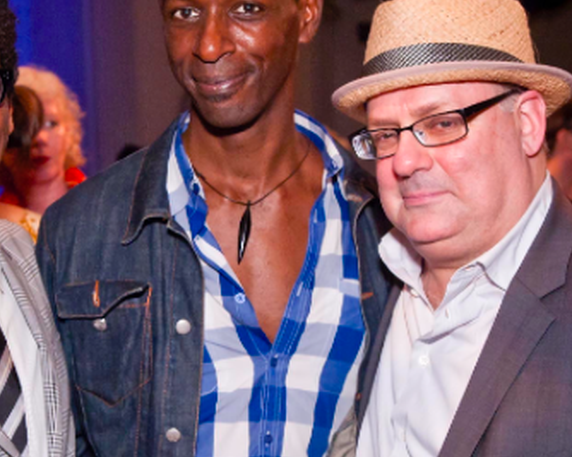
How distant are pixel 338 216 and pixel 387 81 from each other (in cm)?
59

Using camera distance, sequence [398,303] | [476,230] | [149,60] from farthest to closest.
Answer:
[149,60] → [398,303] → [476,230]

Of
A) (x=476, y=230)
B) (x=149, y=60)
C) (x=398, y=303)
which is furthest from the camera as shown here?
(x=149, y=60)

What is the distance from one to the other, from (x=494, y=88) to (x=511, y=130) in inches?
3.1

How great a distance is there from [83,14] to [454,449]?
12.7 ft

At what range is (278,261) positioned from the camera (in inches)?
82.7

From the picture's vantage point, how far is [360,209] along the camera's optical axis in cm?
211

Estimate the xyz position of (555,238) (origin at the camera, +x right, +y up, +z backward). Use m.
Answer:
(0.44, -0.02, -1.54)

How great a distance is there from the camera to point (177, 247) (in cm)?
203

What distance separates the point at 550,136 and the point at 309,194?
3194 millimetres

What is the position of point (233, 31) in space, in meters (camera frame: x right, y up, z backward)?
(-0.12, 0.44, -2.07)

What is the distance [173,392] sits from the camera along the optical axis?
6.21 ft

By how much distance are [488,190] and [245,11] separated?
0.80 meters

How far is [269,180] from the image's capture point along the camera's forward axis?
2.20 metres

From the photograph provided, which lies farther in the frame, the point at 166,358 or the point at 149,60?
the point at 149,60

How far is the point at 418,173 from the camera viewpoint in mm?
1580

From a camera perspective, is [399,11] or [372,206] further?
[372,206]

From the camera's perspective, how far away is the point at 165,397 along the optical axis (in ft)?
6.22

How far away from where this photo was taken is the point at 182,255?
6.64ft

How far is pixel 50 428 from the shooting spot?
1682 millimetres

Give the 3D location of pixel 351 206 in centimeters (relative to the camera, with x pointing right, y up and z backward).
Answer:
(15, 5, -214)

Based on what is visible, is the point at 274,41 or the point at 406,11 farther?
the point at 274,41

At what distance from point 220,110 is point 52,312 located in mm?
600
